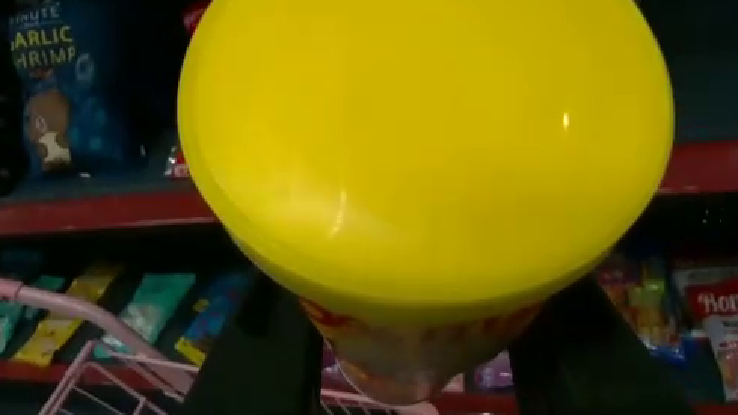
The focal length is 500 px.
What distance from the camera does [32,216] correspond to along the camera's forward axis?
68.1cm

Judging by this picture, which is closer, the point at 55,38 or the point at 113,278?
the point at 55,38

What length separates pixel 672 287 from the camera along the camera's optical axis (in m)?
0.726

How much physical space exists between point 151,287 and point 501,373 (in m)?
0.803

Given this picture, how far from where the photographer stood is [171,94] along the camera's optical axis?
2.510ft

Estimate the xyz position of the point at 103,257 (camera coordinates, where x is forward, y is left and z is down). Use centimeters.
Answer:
(122.9, 66.4, 12.5)

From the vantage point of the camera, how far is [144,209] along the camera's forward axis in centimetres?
60.1

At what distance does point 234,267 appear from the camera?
1.052 metres

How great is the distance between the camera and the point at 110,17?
2.276 ft

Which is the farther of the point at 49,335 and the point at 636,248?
the point at 49,335

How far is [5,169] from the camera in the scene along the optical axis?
2.398ft

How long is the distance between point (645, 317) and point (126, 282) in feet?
3.526

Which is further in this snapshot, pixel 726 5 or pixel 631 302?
pixel 631 302

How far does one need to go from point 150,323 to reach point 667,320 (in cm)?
96.3

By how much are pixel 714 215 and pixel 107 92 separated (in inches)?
36.51

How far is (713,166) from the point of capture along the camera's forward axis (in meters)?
0.378

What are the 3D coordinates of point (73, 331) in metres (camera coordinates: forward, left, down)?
(1.041, 0.627, 0.263)
